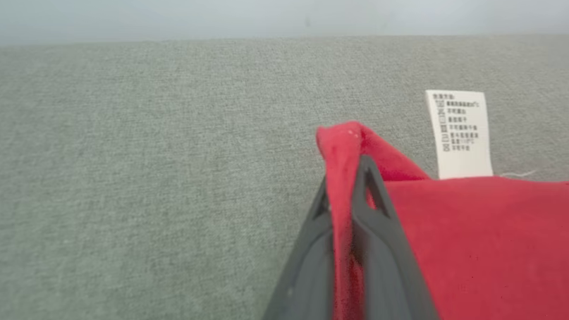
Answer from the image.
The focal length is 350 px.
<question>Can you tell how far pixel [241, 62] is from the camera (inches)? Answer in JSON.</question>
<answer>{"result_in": 9.6}</answer>
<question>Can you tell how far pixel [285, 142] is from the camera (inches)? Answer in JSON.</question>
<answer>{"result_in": 7.3}</answer>
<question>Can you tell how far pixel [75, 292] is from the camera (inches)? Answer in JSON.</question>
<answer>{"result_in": 5.2}</answer>
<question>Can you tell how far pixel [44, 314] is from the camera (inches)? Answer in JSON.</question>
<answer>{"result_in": 5.0}</answer>
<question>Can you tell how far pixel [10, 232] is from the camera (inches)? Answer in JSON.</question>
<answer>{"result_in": 5.8}</answer>
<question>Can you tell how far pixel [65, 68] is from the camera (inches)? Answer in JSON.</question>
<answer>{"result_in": 9.0}</answer>
